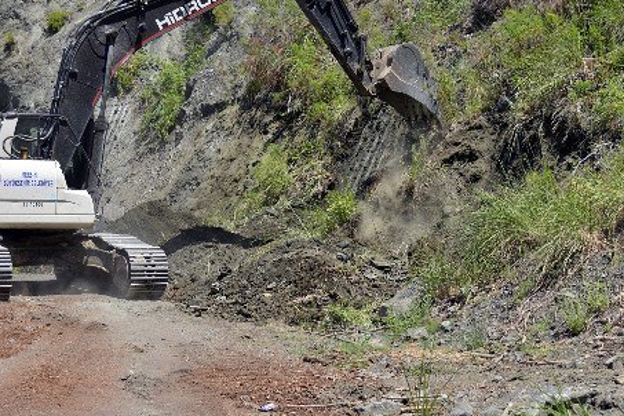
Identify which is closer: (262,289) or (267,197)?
(262,289)

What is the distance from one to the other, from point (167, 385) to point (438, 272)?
384cm

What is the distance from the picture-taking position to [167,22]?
14.9m

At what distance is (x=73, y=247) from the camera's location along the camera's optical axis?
594 inches

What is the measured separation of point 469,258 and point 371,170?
510 centimetres

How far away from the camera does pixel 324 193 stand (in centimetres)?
1663

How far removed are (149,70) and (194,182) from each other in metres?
5.13

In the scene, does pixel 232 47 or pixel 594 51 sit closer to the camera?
pixel 594 51

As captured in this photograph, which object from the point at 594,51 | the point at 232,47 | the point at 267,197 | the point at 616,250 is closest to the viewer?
the point at 616,250

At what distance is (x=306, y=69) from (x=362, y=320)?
352 inches

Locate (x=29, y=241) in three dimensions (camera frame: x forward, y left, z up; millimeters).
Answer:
(14707, 3991, -476)

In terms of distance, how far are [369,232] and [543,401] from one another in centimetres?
893

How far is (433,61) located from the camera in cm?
1659

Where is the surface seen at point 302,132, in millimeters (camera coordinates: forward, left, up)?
(18300, 170, 1323)

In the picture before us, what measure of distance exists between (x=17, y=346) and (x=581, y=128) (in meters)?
6.98

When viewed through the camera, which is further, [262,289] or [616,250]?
[262,289]

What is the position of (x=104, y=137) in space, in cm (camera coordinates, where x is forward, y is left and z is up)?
(1483, 297, 101)

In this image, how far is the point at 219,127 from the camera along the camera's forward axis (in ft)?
67.6

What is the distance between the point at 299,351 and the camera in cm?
958

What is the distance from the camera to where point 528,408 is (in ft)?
19.3

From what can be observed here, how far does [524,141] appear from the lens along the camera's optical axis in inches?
528

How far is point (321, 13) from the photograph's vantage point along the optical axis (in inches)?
602

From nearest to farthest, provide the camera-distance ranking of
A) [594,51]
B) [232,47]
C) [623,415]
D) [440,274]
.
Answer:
[623,415] < [440,274] < [594,51] < [232,47]
